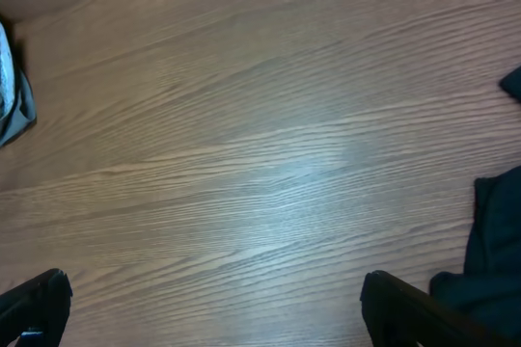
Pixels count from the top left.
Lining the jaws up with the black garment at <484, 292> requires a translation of 11.7 inches to the right and 7.6 inches down.
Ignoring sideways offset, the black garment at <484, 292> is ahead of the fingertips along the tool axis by 7.4 inches.
